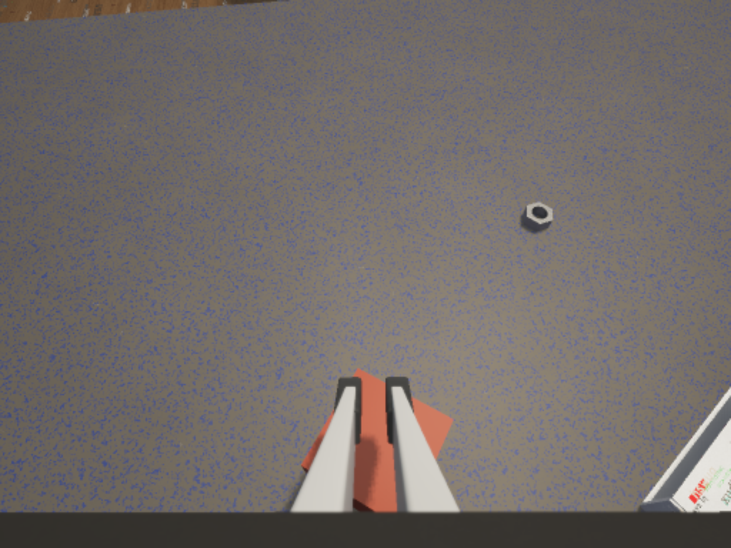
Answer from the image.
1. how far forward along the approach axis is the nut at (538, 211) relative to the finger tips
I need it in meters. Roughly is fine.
About 0.16 m.
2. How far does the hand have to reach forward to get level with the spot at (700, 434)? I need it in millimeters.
About 62 mm.
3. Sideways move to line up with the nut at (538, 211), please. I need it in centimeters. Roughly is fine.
Right by 11 cm.
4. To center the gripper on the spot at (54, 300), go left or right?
Left.
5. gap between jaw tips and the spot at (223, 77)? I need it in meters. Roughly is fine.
About 0.32 m.
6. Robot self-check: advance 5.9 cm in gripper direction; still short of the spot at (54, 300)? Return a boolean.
True
